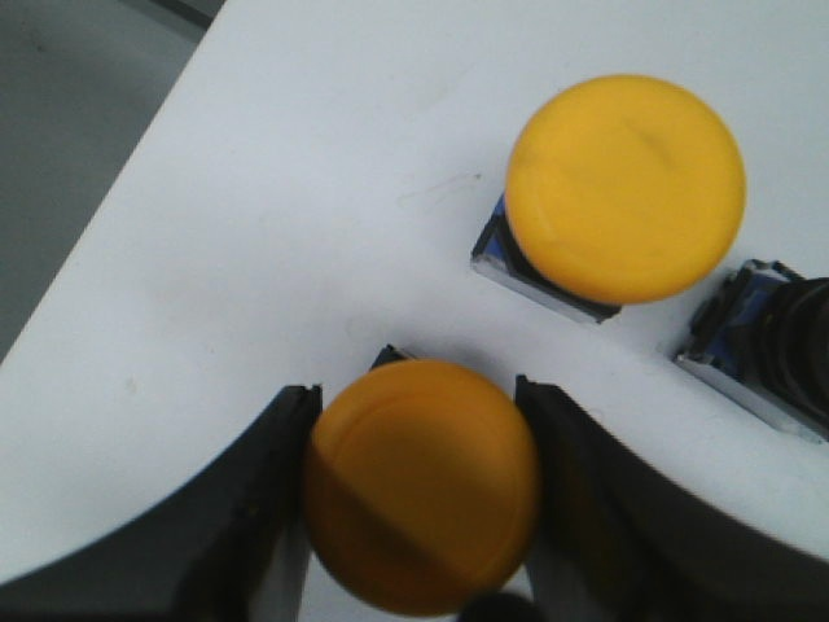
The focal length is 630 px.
Input: Tell me the width of the yellow button at pixel 626,178 in the real world.
Output: I'd estimate 0.038 meters.
